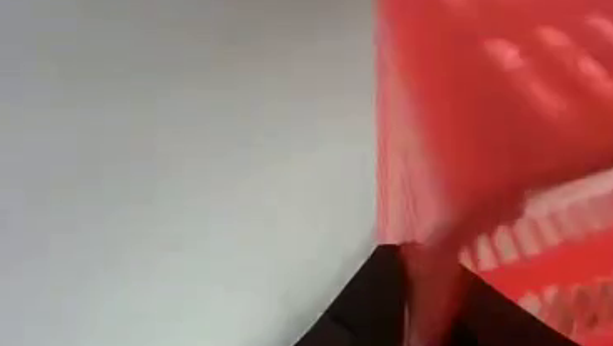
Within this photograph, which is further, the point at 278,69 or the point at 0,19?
the point at 278,69

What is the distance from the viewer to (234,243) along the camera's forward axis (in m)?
0.216

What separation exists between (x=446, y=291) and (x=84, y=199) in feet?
0.450

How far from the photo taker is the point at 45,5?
0.142 m

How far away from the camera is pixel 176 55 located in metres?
0.160

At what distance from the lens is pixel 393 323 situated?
72 millimetres

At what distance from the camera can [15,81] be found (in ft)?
0.497

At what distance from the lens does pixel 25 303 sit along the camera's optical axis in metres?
0.201

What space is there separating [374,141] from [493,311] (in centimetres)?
13.7

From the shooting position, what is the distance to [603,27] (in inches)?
2.75

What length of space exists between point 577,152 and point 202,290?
0.191 metres

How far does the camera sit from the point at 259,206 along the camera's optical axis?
20.8 cm

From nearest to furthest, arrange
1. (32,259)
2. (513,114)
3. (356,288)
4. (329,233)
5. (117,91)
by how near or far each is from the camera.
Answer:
(513,114)
(356,288)
(117,91)
(32,259)
(329,233)

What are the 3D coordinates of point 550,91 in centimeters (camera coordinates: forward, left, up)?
(6.4, -3.0, 1.0)

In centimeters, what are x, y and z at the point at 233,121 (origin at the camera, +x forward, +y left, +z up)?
(18.0, 2.3, 1.7)

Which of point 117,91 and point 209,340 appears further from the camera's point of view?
point 209,340

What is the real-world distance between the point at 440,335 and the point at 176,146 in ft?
0.406

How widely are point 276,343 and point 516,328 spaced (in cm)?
21.7

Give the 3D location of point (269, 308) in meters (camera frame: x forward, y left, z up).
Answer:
(0.249, 0.016, -0.061)

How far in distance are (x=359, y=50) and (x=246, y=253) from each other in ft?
0.307

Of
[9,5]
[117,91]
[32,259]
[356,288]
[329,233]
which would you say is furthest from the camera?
[329,233]

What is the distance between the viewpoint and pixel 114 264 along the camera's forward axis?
20.3cm

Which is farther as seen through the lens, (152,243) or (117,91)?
(152,243)
